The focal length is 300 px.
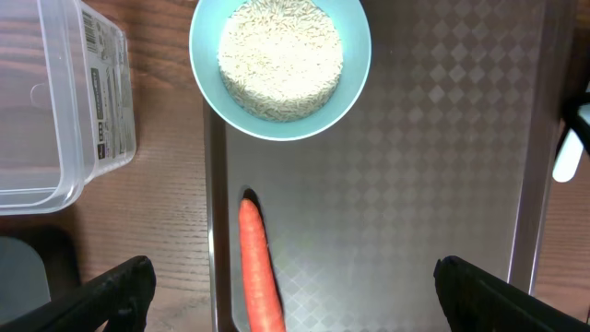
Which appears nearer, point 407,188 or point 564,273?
point 407,188

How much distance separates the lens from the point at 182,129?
9.75 inches

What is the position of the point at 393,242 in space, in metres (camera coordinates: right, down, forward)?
(0.088, 0.070, 0.276)

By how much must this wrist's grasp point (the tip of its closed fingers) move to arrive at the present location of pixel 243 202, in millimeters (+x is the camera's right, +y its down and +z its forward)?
(-43, -4, 153)

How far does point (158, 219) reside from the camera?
0.258 m

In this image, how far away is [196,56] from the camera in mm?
196

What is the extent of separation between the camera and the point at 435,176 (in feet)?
0.883

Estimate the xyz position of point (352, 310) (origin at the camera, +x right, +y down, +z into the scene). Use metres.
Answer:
(0.053, 0.137, 0.284)

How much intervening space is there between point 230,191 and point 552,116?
29.7 centimetres

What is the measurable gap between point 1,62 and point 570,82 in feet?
1.555

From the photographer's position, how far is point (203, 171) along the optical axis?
255 millimetres

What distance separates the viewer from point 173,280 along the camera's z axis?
0.268 m

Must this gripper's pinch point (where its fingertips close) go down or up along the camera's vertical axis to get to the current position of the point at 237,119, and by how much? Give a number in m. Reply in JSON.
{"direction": "up", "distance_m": 0.066}

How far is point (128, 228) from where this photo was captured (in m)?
0.257

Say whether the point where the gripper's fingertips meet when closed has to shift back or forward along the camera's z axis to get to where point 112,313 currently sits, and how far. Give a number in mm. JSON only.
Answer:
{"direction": "back", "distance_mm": 20}

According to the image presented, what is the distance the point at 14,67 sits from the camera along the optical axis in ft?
0.756

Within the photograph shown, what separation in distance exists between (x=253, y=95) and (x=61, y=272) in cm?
20.6

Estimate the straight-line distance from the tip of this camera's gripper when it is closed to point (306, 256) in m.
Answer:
0.183

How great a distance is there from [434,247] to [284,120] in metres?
0.184

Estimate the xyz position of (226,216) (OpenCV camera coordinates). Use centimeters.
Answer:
(-6.1, 4.3, 25.8)

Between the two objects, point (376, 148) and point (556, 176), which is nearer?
point (376, 148)

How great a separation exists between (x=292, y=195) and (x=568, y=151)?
26.0 cm

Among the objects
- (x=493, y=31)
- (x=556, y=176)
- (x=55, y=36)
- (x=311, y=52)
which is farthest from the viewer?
(x=556, y=176)

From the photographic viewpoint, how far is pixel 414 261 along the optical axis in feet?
0.922

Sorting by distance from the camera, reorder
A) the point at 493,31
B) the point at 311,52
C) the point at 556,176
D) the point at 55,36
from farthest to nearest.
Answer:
the point at 556,176 → the point at 493,31 → the point at 311,52 → the point at 55,36

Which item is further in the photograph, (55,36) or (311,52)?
(311,52)

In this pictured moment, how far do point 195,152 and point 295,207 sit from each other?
97mm
